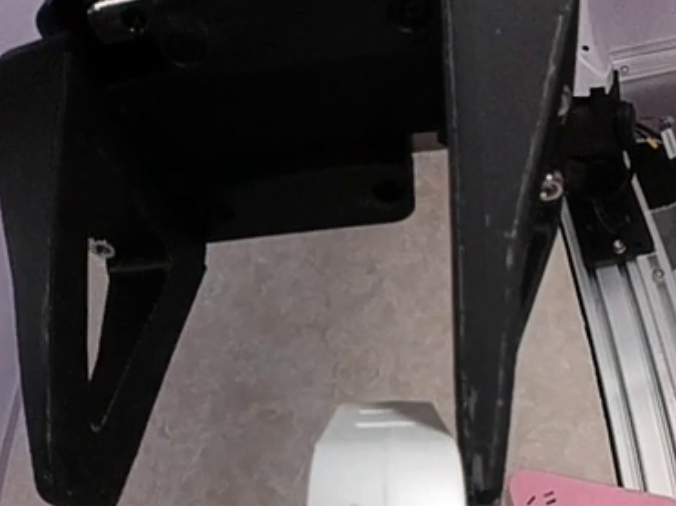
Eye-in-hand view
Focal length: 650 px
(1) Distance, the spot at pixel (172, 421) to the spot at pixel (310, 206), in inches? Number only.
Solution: 22.8
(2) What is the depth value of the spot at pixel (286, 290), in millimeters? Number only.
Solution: 704
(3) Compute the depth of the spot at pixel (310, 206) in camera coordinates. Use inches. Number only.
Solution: 5.5
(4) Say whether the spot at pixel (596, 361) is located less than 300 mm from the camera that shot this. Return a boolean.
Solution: false
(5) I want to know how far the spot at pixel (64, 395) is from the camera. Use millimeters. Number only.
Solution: 89
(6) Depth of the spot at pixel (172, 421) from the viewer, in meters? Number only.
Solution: 0.658
